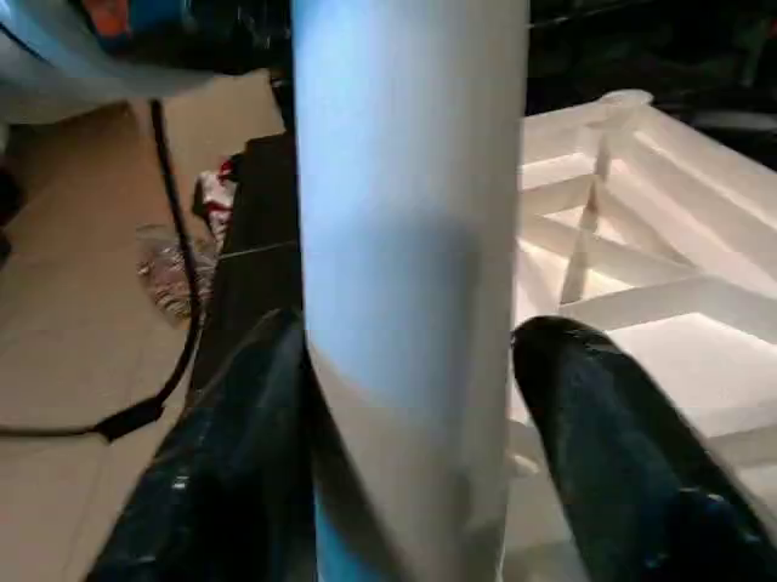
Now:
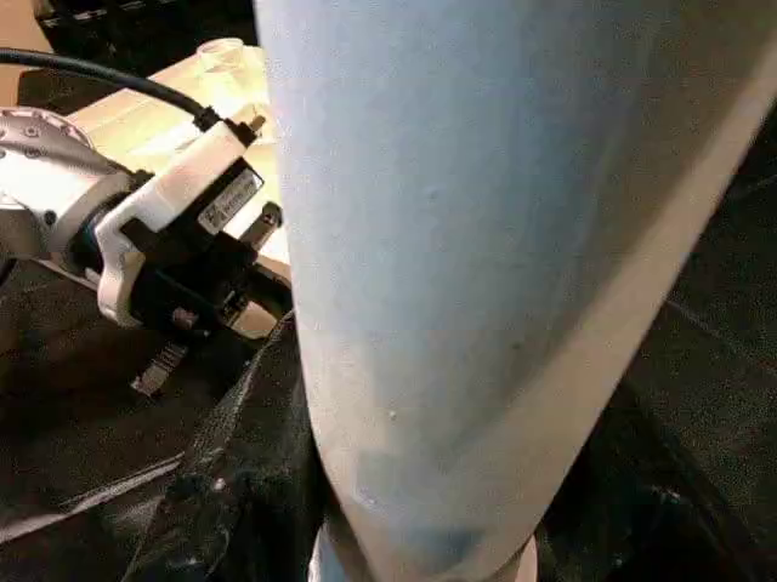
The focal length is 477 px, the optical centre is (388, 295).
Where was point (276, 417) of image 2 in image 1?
on the gripper
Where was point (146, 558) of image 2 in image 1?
on the gripper
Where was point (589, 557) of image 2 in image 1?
on the gripper
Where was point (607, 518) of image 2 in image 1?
on the gripper
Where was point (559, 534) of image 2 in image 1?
on the gripper
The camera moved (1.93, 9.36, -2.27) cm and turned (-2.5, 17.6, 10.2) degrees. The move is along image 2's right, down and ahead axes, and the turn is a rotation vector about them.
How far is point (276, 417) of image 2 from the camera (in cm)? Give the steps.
Same point in image 1: it moves with the camera, so can't triangulate
Depth by eye ≈ 6.9 cm
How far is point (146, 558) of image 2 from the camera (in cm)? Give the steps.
Same point in image 1: it moves with the camera, so can't triangulate
Depth by eye ≈ 5.2 cm
